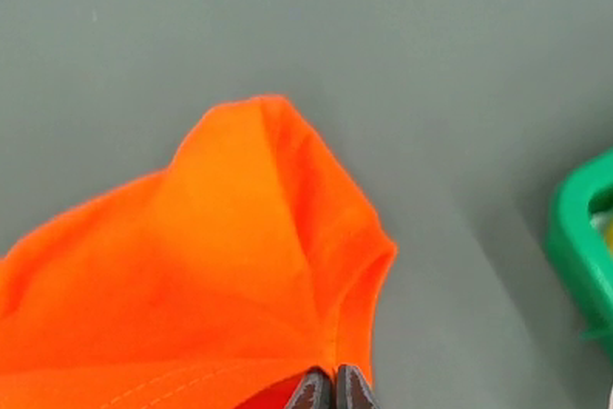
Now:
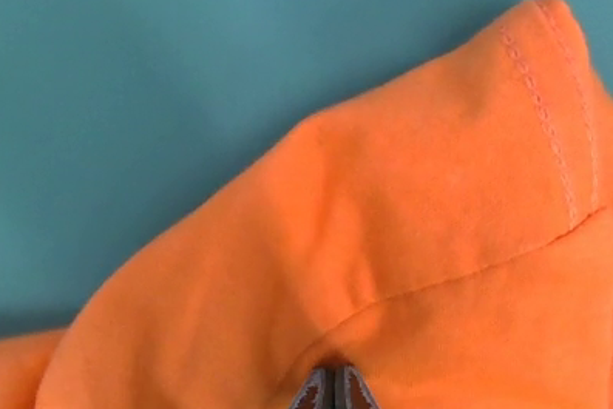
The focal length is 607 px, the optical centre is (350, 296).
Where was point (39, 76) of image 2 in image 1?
[61, 164]
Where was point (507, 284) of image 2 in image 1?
[274, 245]
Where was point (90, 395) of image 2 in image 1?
[64, 307]
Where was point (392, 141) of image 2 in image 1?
[219, 182]
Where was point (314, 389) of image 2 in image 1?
on the gripper
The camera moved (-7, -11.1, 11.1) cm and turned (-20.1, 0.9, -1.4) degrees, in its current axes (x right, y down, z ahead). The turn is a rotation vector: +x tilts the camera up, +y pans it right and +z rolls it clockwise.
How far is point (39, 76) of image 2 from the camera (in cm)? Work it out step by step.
Same point in image 1: (61, 164)
Lens distortion: small
Without the rotation = (61, 164) rotated by (20.1, -0.9, 1.4) degrees = (8, -100)
Disparity in y = -100 - 76 = -176 px
Pixels from centre = -100 - 296 = -396 px
Depth = (focal length * move down - pixels from centre * move ahead) / disparity = (607 * (-11.1) - (-396) * 11.1) / (-176) = (-6737.7 - (-4395.6)) / (-176) = -2342.1 / (-176) = 13.3 cm
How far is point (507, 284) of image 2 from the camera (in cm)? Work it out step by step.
Same point in image 1: (274, 245)
Lens distortion: small
Without the rotation = (274, 245) rotated by (20.1, -0.9, 1.4) degrees = (260, 12)
Disparity in y = 12 - 284 = -272 px
Pixels from centre = 12 - 296 = -284 px
Depth = (focal length * move down - pixels from centre * move ahead) / disparity = (607 * (-11.1) - (-284) * 11.1) / (-272) = (-6737.7 - (-3152.4)) / (-272) = -3585.3 / (-272) = 13.2 cm
